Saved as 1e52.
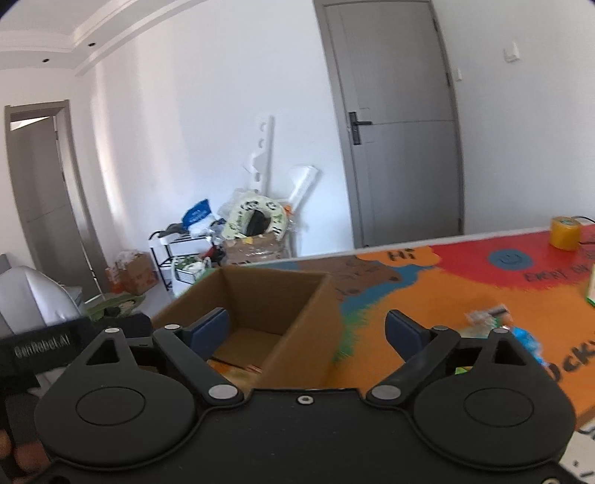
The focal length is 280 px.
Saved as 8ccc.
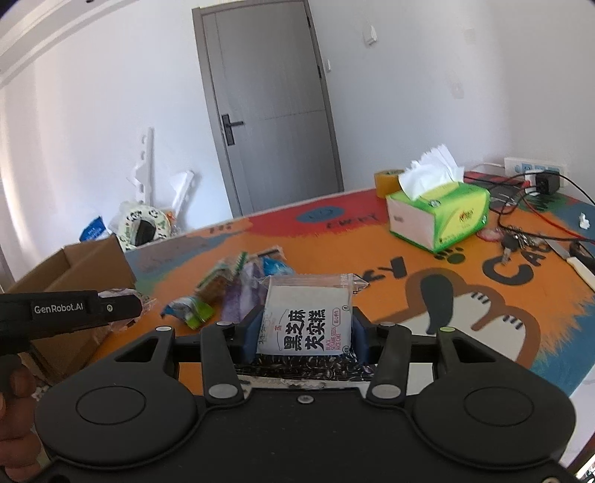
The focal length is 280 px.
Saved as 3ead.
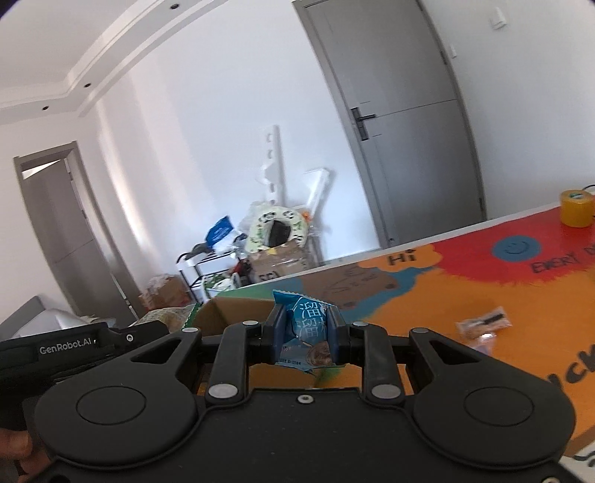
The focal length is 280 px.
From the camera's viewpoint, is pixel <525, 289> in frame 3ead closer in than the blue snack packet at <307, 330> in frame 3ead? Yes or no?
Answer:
No.
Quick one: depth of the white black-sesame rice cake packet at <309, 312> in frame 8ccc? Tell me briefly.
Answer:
Close to 0.12 m.
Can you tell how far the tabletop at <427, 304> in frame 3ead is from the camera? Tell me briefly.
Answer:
The camera is 0.35 m from the tabletop at <427, 304> in frame 3ead.
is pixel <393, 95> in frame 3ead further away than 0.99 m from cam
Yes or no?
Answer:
Yes.
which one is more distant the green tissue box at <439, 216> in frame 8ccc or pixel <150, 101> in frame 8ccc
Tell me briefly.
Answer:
Pixel <150, 101> in frame 8ccc is the more distant one.
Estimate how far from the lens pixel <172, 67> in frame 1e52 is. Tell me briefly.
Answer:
Roughly 1.65 m.
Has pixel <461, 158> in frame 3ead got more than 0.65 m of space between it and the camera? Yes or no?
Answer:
Yes.
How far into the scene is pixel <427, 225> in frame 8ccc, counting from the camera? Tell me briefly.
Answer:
I'd estimate 0.31 m.
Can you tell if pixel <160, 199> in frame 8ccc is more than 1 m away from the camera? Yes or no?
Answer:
Yes.
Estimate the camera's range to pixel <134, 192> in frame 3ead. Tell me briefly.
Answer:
Maybe 2.19 m.
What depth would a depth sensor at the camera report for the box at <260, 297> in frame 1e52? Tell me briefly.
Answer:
Roughly 0.34 m from the viewpoint.
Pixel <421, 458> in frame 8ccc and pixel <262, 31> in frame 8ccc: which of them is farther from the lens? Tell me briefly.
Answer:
That would be pixel <262, 31> in frame 8ccc.
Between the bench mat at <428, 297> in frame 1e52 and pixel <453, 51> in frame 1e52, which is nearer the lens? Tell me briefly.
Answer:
The bench mat at <428, 297> in frame 1e52 sits closer.
